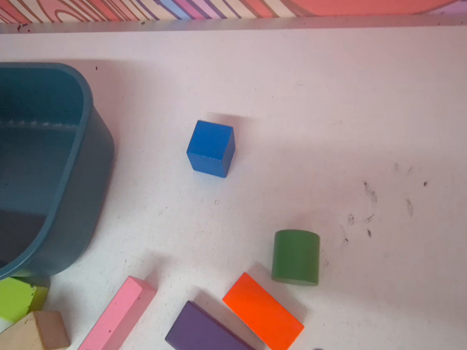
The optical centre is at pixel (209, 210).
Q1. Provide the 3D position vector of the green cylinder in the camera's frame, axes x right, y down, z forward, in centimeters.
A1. (6.4, 2.1, 18.1)

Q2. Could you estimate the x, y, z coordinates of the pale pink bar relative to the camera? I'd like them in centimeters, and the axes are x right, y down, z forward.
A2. (-5.9, 7.4, 18.9)

